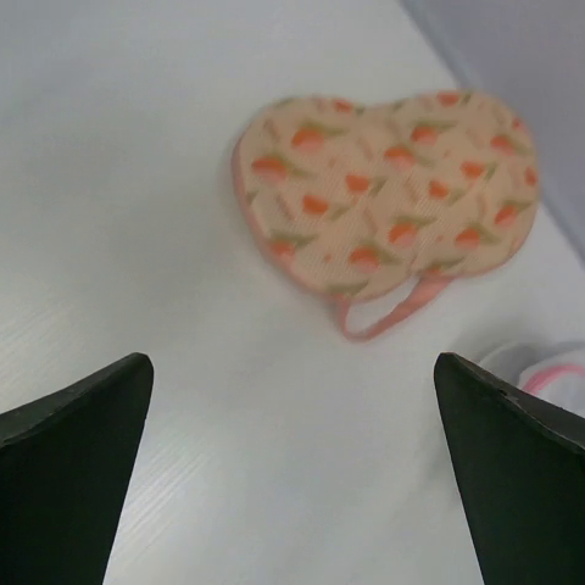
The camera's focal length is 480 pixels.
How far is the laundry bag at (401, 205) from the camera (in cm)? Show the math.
Real span ≈ 19.8 cm
Opposite edges: (342, 99), (445, 283)
Apparent span = sqrt((445 - 342)^2 + (283 - 99)^2) = 211 px
Depth = focal length * real span / apparent span = 480 * 19.8 / 211 = 45.0 cm
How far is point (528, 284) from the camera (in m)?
0.522
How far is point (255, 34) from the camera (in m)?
0.434
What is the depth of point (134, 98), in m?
0.386
